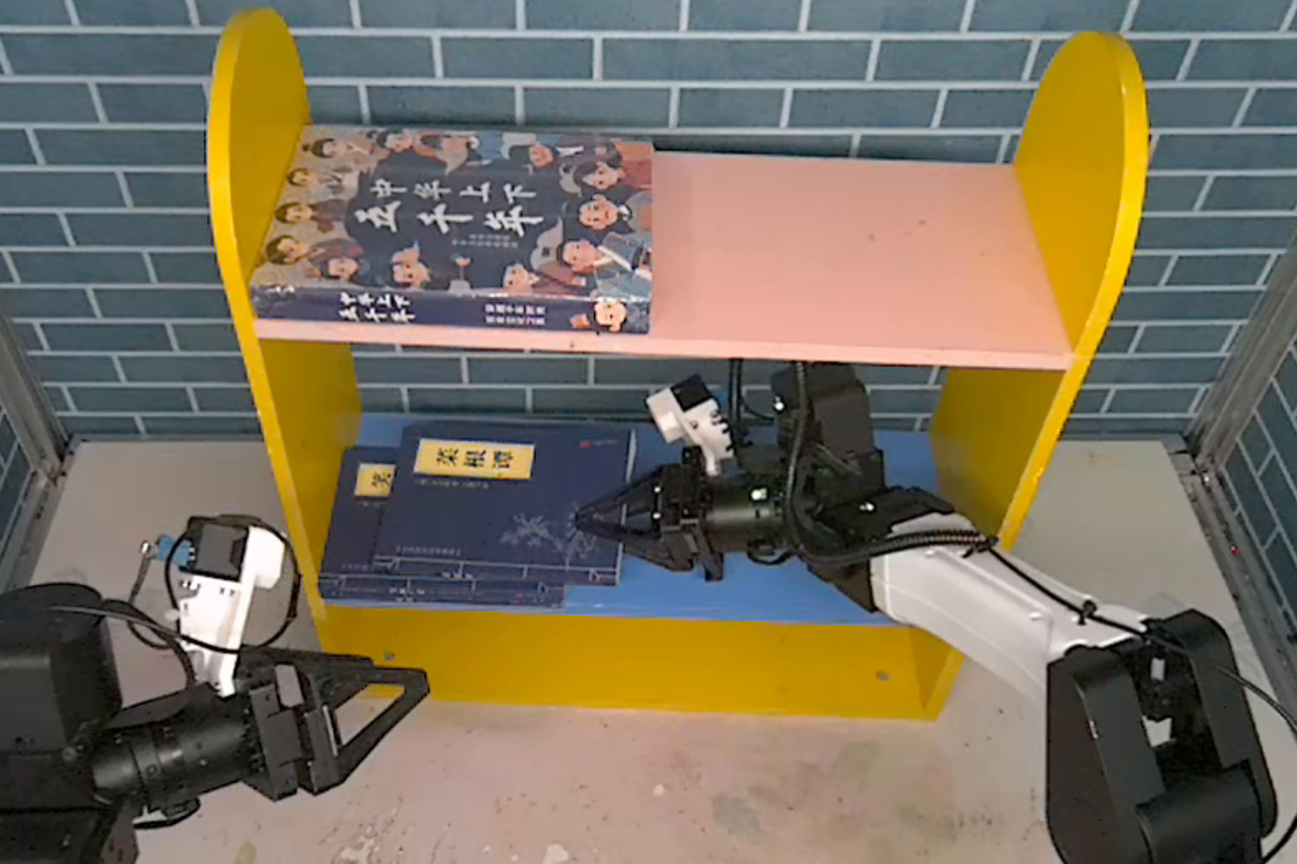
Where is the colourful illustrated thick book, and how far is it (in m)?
(407, 228), 0.759 m
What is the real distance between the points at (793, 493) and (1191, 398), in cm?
66.1
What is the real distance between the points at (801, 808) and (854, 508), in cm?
30.2
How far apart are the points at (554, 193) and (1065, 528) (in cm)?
66.8
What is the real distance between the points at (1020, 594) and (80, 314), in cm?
92.2
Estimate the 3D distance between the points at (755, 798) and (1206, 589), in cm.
49.9
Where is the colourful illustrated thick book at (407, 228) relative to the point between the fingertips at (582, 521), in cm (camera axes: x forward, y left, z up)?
-16.6, 10.9, 17.8
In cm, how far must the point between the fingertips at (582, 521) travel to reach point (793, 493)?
17.7
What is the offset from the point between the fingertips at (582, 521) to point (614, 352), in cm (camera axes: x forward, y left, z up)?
-18.9, -1.9, 9.7
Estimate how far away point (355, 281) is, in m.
0.720
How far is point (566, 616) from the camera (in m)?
0.932
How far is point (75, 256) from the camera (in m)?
1.121
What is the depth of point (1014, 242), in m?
0.800
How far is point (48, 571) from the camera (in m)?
1.158
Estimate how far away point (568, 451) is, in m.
0.950
